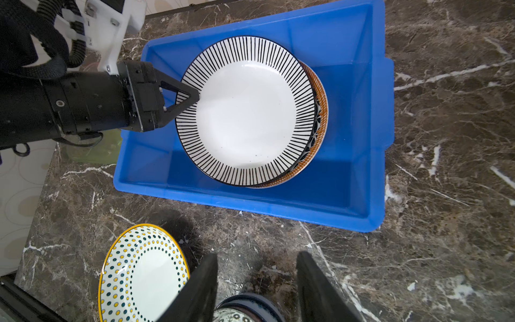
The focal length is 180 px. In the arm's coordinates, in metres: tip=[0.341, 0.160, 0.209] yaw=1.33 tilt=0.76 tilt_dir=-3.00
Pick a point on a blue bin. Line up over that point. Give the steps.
Blue bin: at (278, 212)
Where the gripper would land: (299, 224)
Error right in the image ≈ -0.009 m
Error up in the image ≈ 0.020 m
Image right, in the arm's axes = (cos(yaw), sin(yaw)) = (cos(1.33), sin(1.33)) = (0.238, 0.971)
Image up, in the arm's axes = (-sin(yaw), cos(yaw)) = (-0.971, 0.238)
Move = error right × image right + error up × image up = -0.009 × (0.238, 0.971) + 0.020 × (-0.971, 0.238) = (-0.022, -0.004) m
Target = tip + move = (0.341, 0.160) + (-0.022, -0.004) = (0.319, 0.156) m
Distance to move = √((-0.022)² + (-0.004)²) = 0.022 m
Lined up to begin with (within 0.02 m)? 0.022 ≥ 0.02, so no
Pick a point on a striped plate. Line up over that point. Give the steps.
Striped plate: at (248, 111)
Where the gripper would land: (299, 224)
Error right in the image ≈ -0.062 m
Error up in the image ≈ 0.159 m
Image right, in the arm's axes = (cos(yaw), sin(yaw)) = (cos(1.33), sin(1.33)) = (0.238, 0.971)
Image up, in the arm's axes = (-sin(yaw), cos(yaw)) = (-0.971, 0.238)
Move = error right × image right + error up × image up = -0.062 × (0.238, 0.971) + 0.159 × (-0.971, 0.238) = (-0.169, -0.022) m
Target = tip + move = (0.341, 0.160) + (-0.169, -0.022) = (0.172, 0.138) m
Distance to move = √((-0.169)² + (-0.022)²) = 0.170 m
Lined up to begin with (within 0.02 m)? 0.170 ≥ 0.02, so no
